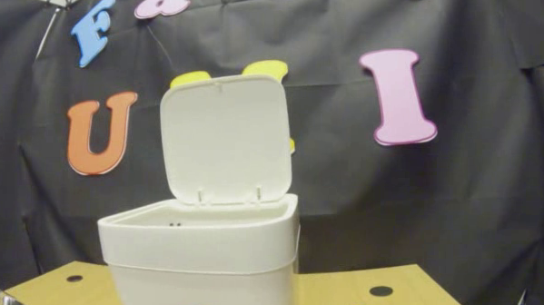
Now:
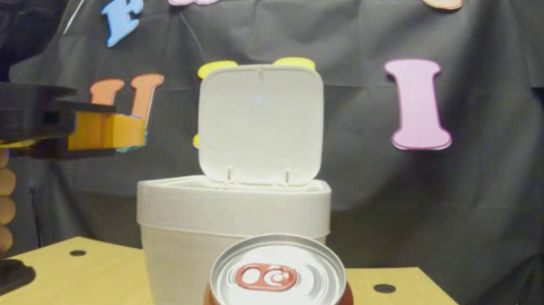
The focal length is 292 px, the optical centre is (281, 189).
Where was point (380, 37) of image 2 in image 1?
[352, 30]
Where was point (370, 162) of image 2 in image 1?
[355, 162]
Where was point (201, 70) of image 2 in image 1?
[172, 84]
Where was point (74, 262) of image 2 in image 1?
[70, 289]
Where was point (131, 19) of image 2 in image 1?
[100, 37]
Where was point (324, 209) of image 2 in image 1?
[288, 233]
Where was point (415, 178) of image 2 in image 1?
[404, 172]
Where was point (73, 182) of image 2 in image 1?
[62, 208]
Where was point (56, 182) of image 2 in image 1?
[47, 209]
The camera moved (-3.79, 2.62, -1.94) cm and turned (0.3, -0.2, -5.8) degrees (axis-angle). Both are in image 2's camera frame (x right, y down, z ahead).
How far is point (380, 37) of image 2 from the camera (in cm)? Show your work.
Match in image 1: (352, 30)
Lens distortion: too large to triangulate
Estimated depth ≈ 72.1 cm
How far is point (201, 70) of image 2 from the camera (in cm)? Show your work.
Match in image 1: (172, 84)
Lens distortion: too large to triangulate
Estimated depth ≈ 80.2 cm
